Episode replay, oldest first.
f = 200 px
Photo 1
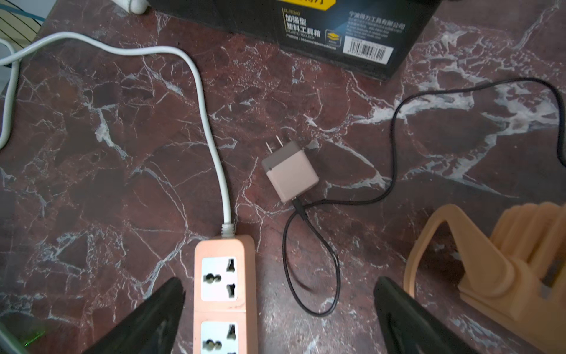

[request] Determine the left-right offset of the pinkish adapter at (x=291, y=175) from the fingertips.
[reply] right: 11 mm
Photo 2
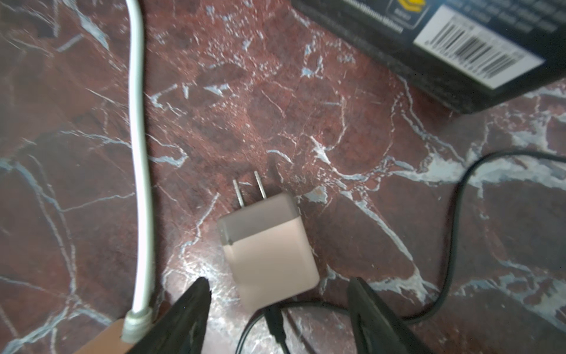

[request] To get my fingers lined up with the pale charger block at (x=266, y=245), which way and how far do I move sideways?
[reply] left: 7 mm
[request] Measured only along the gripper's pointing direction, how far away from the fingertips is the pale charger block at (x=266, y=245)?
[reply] 10 mm
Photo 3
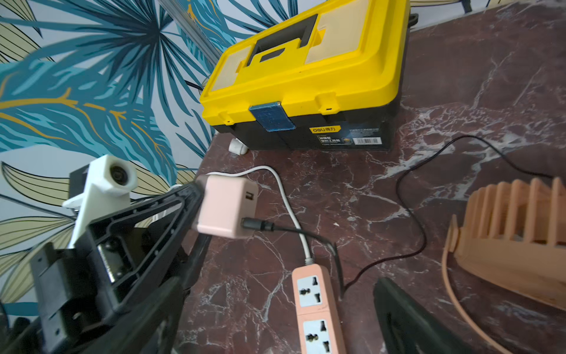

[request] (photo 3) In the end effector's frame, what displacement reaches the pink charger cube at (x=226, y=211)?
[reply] left: 37 mm, up: 4 mm, forward: 50 mm
